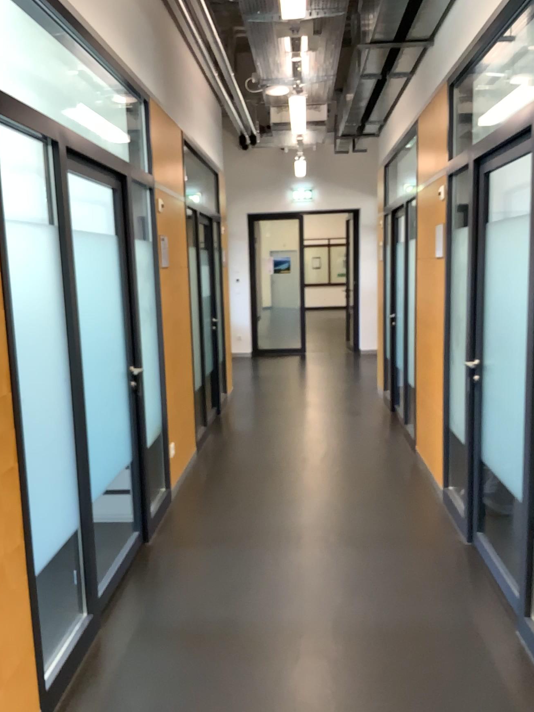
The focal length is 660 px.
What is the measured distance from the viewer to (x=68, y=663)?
252 cm

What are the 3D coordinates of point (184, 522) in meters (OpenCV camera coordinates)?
(-0.51, 1.03, 4.05)

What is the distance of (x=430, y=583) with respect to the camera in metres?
3.19

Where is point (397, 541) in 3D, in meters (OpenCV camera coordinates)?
(0.73, 1.03, 3.69)

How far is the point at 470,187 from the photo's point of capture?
3.71m

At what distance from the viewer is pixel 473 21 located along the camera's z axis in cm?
326

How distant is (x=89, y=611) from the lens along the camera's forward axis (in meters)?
2.81

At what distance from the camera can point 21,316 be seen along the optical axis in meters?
2.30

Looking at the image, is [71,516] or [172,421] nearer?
[71,516]

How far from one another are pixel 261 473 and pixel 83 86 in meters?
3.00

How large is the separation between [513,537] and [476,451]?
1.92 feet

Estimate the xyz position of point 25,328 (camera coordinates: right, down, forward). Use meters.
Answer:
(-0.85, -0.10, 2.31)

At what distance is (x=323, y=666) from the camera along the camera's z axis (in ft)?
8.39

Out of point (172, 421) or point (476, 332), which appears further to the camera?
point (172, 421)

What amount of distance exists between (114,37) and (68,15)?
2.23 ft

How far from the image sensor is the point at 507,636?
275 cm

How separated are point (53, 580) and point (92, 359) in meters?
1.68

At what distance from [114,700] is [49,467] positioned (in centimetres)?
88

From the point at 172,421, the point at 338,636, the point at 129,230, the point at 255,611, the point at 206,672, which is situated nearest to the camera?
the point at 206,672

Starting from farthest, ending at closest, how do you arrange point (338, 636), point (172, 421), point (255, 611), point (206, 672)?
point (172, 421)
point (255, 611)
point (338, 636)
point (206, 672)

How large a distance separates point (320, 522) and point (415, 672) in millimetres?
1503

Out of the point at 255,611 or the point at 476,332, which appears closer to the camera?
the point at 255,611

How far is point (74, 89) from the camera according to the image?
4.38m
